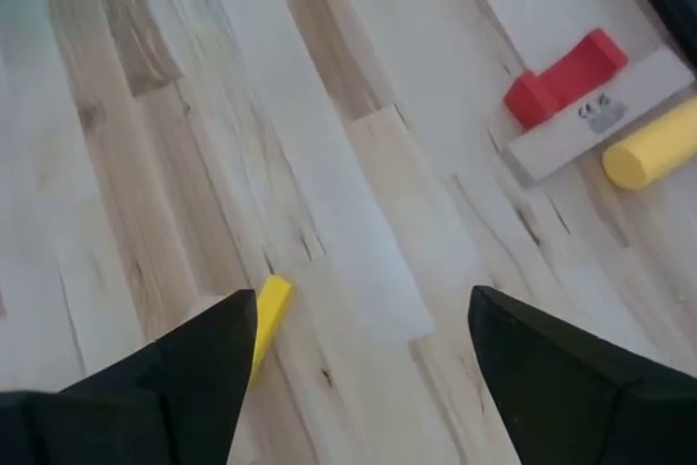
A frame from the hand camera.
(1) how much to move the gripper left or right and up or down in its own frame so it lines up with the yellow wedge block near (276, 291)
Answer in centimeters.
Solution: Left by 3.8 cm, then down by 6.2 cm.
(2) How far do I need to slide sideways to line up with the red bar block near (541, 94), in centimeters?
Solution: Right by 12.0 cm.
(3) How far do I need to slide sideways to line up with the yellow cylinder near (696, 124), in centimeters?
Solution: Right by 20.5 cm.
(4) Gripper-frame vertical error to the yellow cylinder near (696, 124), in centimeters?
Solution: Up by 3.1 cm.
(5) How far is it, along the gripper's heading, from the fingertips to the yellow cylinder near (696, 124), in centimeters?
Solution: 15.3 cm.
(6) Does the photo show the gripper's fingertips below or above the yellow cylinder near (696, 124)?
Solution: Below.
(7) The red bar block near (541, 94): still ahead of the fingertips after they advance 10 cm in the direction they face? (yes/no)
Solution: Yes.
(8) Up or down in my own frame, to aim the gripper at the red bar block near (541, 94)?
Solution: Up.
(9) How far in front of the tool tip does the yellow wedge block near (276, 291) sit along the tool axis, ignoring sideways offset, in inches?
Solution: 4.9 in.
